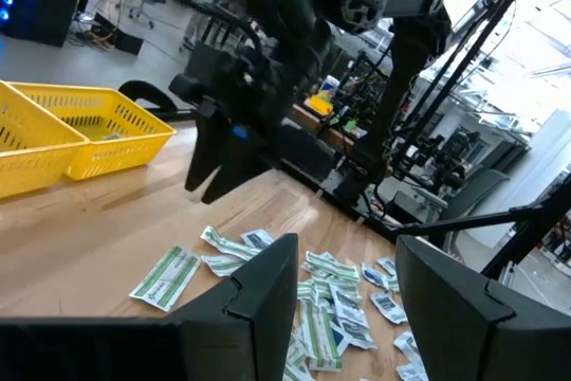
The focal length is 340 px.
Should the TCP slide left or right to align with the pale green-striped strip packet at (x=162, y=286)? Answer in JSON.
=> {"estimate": "left"}
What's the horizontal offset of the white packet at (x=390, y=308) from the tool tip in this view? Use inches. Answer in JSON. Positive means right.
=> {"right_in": 3.8}
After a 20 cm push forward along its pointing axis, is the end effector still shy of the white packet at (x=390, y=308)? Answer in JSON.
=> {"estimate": true}
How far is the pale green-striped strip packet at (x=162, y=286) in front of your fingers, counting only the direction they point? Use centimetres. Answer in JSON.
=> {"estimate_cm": 16.3}
